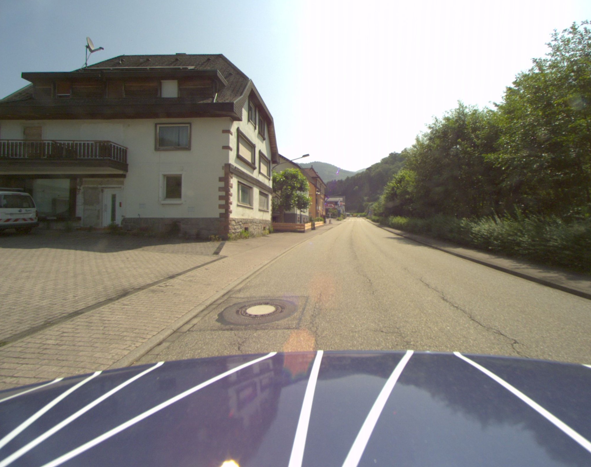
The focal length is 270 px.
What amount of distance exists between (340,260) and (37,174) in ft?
53.5

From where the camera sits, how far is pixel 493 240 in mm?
9825

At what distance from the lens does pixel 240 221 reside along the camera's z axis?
15.5 metres

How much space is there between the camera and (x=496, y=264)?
28.9 ft

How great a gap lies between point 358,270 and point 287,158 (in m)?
26.2

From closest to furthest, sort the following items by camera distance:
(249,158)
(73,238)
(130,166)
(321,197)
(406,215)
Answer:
(73,238) < (130,166) < (249,158) < (406,215) < (321,197)

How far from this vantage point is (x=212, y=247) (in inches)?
488

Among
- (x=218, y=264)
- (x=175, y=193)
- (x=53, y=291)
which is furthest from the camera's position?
(x=175, y=193)

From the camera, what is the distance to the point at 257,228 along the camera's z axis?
62.5ft

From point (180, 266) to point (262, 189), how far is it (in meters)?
12.5

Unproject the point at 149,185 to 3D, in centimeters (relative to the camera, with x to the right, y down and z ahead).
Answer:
(-744, -254, 1447)

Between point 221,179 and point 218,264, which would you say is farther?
point 221,179

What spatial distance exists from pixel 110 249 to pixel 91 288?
5314 mm

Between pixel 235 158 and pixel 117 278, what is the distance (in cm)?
943

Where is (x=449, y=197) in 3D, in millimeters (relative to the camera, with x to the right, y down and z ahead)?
(12089, -2758, 19436)

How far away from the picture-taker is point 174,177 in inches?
563

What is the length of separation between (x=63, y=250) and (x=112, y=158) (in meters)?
6.65

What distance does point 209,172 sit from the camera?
1404 centimetres

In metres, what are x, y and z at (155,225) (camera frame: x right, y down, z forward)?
(-7.10, -0.45, 14.45)

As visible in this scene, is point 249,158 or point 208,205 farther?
point 249,158

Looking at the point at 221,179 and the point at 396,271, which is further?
the point at 221,179

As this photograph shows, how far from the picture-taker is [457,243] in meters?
13.4

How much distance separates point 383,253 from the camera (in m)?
12.1
